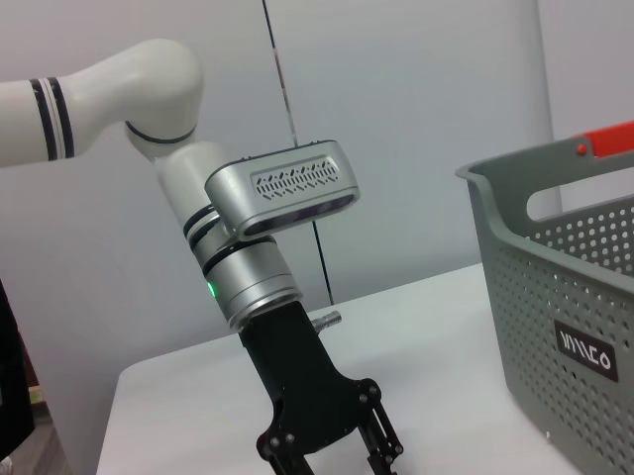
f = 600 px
**Looking at this photo, would you say the spot at pixel (x=56, y=35) is nearer to the camera than the spot at pixel (x=317, y=171)? (Y/N)**
N

**What's the camera depth reading for the spot at pixel (x=190, y=223), in inches? Just the number.**
17

**depth from camera for the spot at pixel (x=380, y=231)
Measure in inches. Just the number.**
33

**How much distance separates the camera from the spot at pixel (x=354, y=213), in inches? Just the number.**
33

**How far from the spot at pixel (x=53, y=379) is the spot at pixel (x=354, y=213), in inches? Just the number.**
18

**I want to know how far the spot at pixel (x=158, y=233) is from the camera. Measure in inches. Just the number.**
30

**How far is the spot at pixel (x=380, y=231) to the spot at pixel (x=190, y=223), in inches? Just the number.**
17

